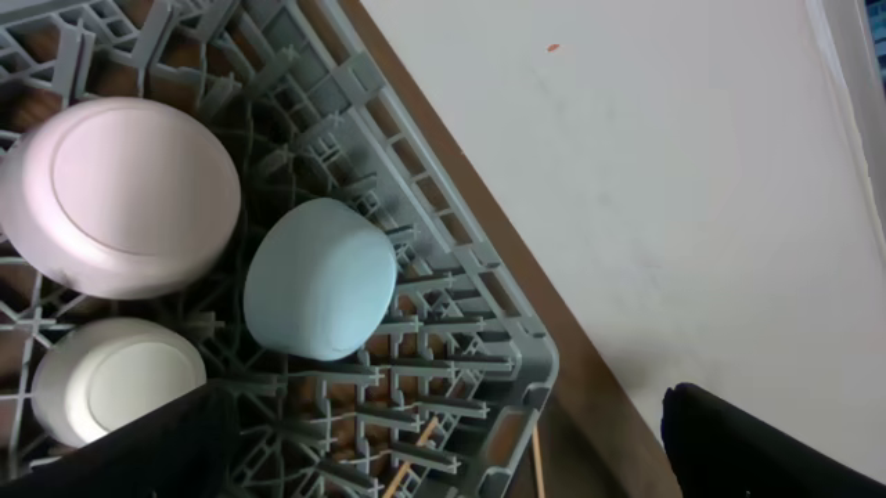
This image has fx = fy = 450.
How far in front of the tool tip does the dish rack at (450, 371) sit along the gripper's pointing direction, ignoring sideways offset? 0.277 m
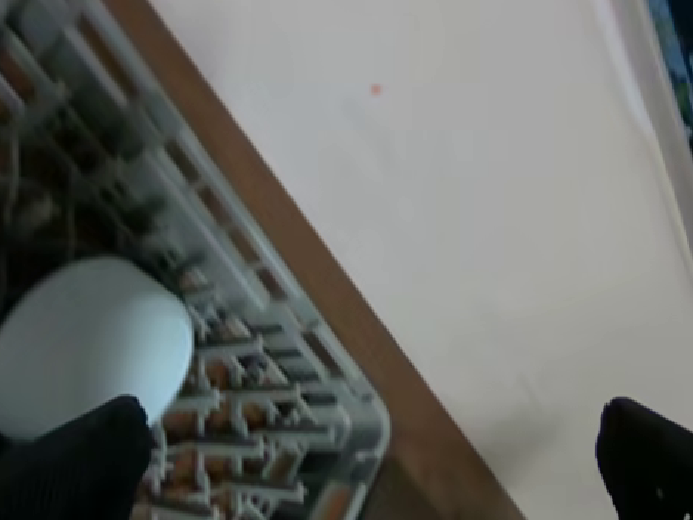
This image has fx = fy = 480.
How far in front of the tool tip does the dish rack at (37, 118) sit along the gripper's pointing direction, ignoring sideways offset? 0.253 m
